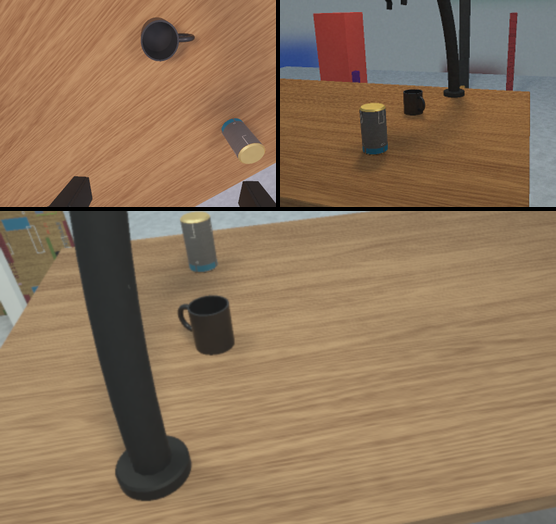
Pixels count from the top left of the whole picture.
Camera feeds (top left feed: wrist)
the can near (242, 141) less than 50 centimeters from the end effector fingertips Yes.
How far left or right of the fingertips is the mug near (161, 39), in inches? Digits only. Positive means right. -0.5
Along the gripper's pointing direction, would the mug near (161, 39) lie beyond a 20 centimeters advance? Yes.
